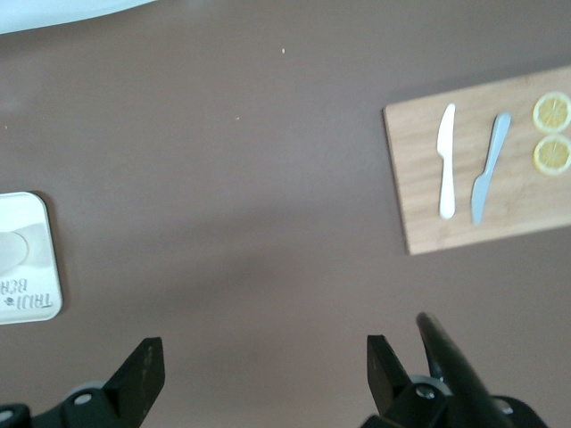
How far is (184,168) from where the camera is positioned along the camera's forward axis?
0.562 m

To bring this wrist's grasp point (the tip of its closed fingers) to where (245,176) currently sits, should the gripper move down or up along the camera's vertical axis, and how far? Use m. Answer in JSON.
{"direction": "up", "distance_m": 0.122}

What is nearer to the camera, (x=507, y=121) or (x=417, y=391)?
(x=417, y=391)

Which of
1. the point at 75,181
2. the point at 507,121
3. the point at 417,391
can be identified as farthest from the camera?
the point at 75,181

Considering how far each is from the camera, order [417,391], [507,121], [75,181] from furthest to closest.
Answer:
[75,181] > [507,121] > [417,391]

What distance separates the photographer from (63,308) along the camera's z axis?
593 millimetres

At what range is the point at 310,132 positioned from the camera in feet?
1.804

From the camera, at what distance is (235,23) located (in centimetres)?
53.6

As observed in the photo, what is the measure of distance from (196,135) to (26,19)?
0.318 meters

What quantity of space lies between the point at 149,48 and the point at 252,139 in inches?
8.59

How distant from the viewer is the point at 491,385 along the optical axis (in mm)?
581

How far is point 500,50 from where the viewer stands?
20.84 inches

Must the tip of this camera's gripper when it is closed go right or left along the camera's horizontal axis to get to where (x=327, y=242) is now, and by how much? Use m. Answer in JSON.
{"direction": "right", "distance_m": 0.077}

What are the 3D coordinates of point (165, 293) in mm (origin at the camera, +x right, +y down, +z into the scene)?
(-207, 133, 584)

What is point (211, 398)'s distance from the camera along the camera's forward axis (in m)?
0.599

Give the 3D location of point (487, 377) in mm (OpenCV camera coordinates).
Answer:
(339, 276, 580)

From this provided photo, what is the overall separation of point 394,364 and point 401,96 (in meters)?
0.503

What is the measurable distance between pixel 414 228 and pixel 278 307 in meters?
0.256

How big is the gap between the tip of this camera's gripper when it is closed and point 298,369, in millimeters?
473

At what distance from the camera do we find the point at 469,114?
1.736 ft

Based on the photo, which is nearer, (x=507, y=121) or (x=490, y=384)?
(x=507, y=121)

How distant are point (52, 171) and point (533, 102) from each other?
777mm

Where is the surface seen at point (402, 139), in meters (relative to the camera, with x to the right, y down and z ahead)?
(0.179, -0.118, 0.536)

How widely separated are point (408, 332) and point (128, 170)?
0.536 m

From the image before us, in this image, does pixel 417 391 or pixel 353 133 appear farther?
pixel 353 133

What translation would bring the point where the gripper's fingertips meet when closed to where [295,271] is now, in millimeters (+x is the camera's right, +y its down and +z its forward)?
(24, 33, 410)

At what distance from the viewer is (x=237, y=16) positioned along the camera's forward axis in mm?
535
